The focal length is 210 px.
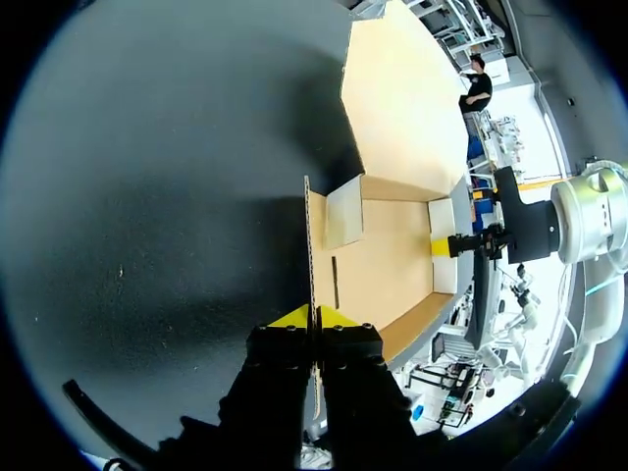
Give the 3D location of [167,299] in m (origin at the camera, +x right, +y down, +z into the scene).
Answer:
(-0.083, 0.039, 0.090)

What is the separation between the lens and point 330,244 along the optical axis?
0.150 metres

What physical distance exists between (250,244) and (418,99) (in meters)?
0.183

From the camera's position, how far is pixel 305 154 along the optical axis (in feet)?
0.503

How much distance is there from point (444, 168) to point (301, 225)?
18.2cm

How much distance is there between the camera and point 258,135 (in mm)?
130

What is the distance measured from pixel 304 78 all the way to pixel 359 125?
9.9 cm

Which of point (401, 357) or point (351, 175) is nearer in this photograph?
point (351, 175)

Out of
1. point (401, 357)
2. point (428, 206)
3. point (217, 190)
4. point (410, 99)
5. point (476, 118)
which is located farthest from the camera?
point (476, 118)

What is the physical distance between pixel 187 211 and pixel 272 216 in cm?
5.5

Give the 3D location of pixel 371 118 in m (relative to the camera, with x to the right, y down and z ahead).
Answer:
(0.036, -0.073, 0.118)

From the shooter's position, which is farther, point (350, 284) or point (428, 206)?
point (428, 206)

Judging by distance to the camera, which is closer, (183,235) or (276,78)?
(183,235)

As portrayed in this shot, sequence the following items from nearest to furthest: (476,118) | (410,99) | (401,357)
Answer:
(410,99), (401,357), (476,118)

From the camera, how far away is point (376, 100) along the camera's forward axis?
115 millimetres

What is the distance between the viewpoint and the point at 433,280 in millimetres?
266

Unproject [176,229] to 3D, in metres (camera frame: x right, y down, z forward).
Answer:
(-0.078, -0.001, 0.097)

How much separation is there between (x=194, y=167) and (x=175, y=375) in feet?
0.430

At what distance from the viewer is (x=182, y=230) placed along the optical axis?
0.325ft

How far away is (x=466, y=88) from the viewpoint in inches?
97.63

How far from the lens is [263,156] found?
5.20 inches

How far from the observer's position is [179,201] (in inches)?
3.88

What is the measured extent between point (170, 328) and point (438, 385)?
7.605 feet
